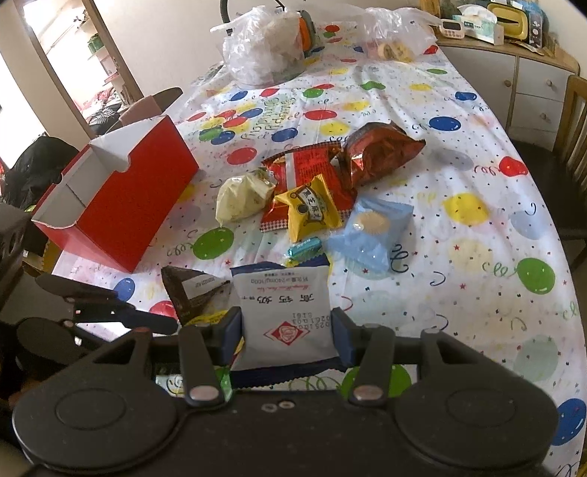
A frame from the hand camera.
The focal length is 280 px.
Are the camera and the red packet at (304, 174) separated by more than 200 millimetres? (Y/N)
Y
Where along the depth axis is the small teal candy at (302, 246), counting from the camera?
263 millimetres
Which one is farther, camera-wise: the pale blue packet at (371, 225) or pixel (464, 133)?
Pixel (464, 133)
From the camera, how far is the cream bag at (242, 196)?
297 millimetres
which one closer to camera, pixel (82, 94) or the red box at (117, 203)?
The red box at (117, 203)
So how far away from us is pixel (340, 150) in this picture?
314 millimetres
